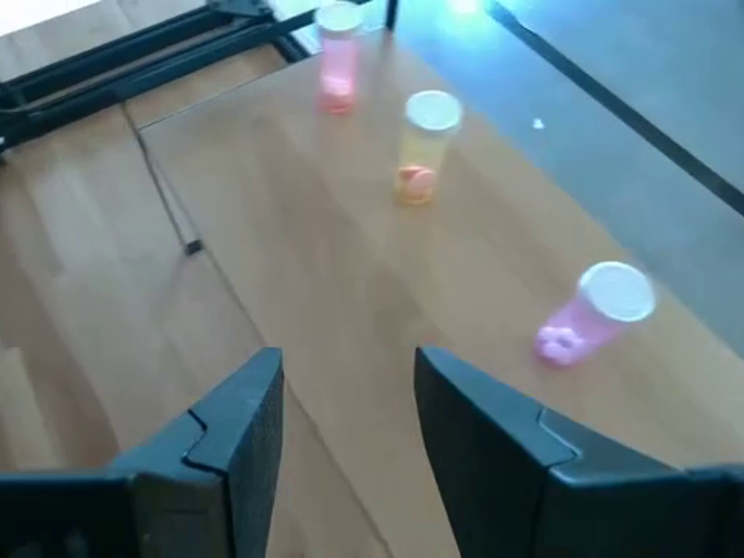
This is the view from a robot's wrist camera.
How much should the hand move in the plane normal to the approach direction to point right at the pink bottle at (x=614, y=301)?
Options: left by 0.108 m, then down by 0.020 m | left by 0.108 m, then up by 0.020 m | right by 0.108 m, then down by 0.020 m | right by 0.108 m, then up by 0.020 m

right by 0.108 m, then down by 0.020 m

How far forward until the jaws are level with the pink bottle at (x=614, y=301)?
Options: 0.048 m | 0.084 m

0.084 m

